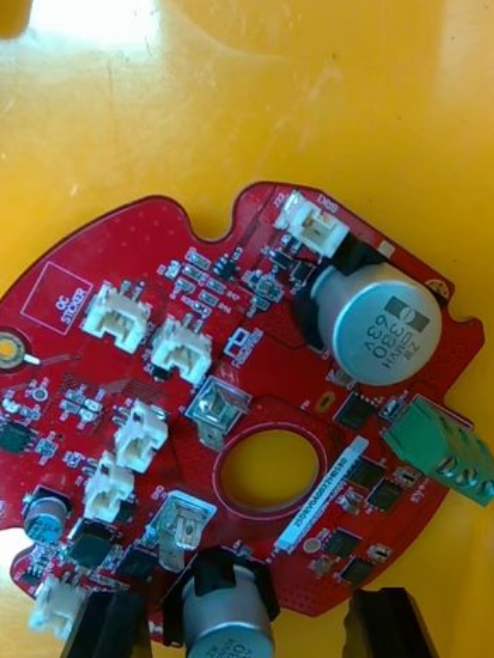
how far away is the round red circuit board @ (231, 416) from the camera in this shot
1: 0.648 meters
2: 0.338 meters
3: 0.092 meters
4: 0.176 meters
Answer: 3
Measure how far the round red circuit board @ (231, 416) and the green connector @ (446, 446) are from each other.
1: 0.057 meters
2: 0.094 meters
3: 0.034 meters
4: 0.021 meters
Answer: 3
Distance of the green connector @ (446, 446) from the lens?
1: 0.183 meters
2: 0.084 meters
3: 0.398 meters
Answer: 2
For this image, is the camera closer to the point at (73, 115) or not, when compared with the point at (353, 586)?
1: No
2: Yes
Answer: 2
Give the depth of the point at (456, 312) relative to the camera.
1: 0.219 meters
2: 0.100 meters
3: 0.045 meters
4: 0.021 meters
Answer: 2
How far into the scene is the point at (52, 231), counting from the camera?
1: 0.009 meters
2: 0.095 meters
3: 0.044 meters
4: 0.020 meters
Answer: 2
